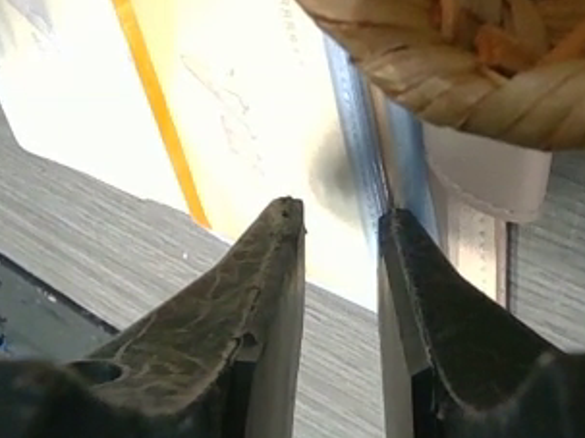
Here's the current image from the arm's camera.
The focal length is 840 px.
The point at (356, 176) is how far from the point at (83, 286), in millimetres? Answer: 156 mm
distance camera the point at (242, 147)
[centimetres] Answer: 18.1 cm
